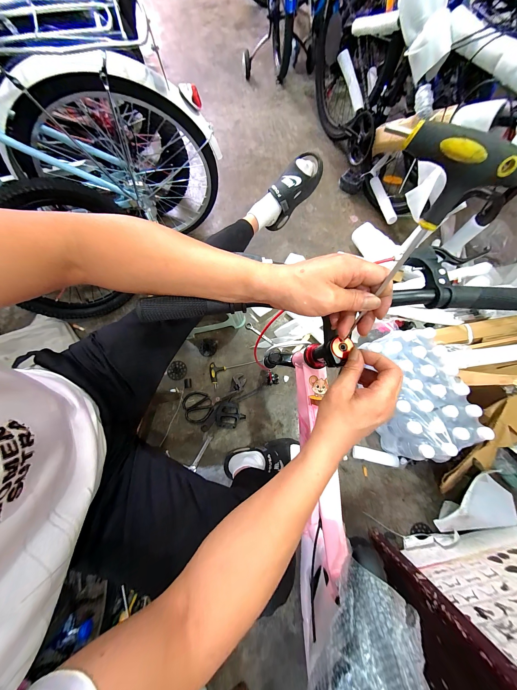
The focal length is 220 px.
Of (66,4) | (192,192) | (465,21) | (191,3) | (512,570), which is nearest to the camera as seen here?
(66,4)

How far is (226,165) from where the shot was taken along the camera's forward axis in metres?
1.24

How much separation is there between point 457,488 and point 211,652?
0.93 meters

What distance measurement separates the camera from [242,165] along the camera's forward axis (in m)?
1.25

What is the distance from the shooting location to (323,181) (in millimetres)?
1175

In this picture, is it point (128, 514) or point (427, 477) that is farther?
point (427, 477)

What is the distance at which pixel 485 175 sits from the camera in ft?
0.52

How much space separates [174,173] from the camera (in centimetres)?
77.2

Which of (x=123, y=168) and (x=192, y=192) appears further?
(x=192, y=192)

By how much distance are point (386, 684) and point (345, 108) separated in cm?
204.1

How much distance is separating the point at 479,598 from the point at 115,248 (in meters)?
0.98

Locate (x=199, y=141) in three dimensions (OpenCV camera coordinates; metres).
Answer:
(-0.182, -0.629, 0.686)

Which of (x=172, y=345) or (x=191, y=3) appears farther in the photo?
(x=191, y=3)

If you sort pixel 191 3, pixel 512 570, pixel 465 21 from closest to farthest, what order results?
pixel 512 570, pixel 465 21, pixel 191 3

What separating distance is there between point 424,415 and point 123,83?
1.15 metres

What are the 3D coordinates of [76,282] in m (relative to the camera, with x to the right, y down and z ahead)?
(-0.224, -0.077, 0.274)

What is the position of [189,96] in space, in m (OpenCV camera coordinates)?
(-0.177, -0.638, 0.571)

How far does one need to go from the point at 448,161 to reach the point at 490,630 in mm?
812

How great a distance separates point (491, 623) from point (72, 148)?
5.066 feet

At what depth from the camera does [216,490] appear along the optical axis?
0.39 metres

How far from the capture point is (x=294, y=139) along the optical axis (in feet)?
4.14

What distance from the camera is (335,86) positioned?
120.6cm

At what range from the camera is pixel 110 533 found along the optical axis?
338 mm
